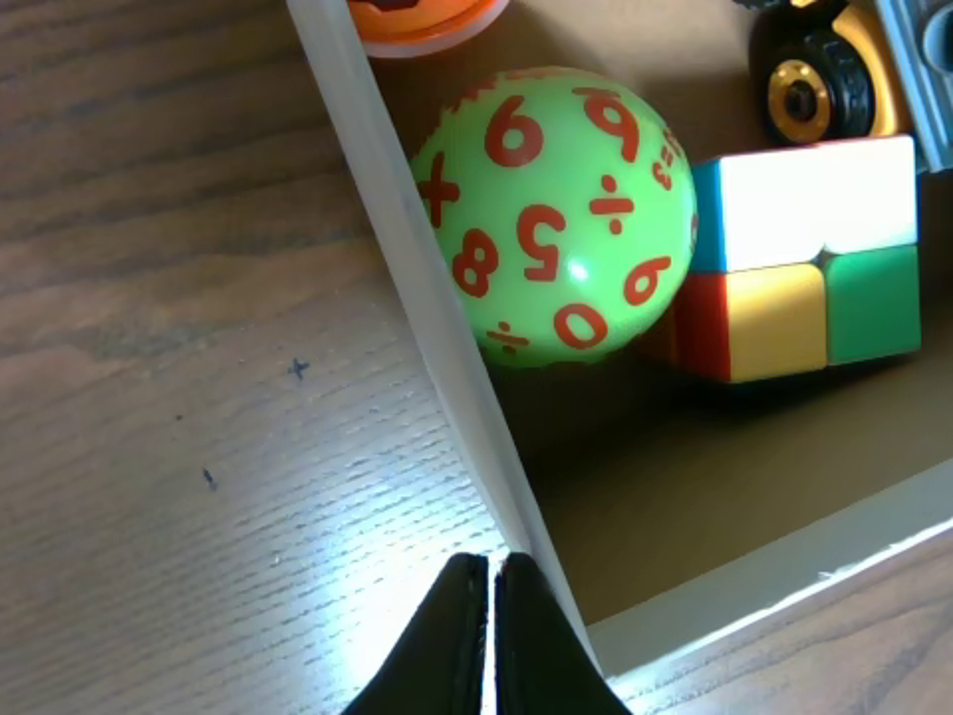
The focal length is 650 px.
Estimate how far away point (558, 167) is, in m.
0.119
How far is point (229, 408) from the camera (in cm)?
17.4
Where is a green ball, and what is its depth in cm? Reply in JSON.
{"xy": [548, 167], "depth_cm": 11.9}
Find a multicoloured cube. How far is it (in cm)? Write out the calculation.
Pixel: (797, 300)
Opposite edges: (774, 152), (795, 371)
Span in pixels = sqrt((795 - 774)^2 + (371 - 152)^2) = 220 px
Actual span ≈ 4.8 cm
Depth = focal length * actual span / span in pixels = 650 * 4.8 / 220 = 14.2 cm
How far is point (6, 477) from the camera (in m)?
0.166
